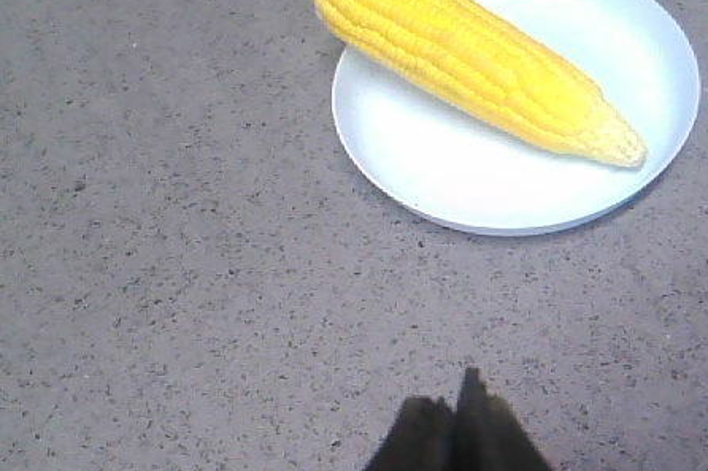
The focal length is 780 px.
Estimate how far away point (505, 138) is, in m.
0.393
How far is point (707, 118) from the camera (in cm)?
39.6
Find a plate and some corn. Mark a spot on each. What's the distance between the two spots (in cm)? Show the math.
Plate: pixel (459, 172), depth ≈ 38.4 cm
Corn: pixel (402, 16), depth ≈ 37.0 cm
Offset in the image plane ≈ 7.6 cm
Depth offset = 38.4 - 37.0 = 1.4 cm
Distance = √(offset in the image plane² + depth offset²) = √(7.6² + 1.4²) = 7.7 cm
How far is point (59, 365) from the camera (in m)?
0.349
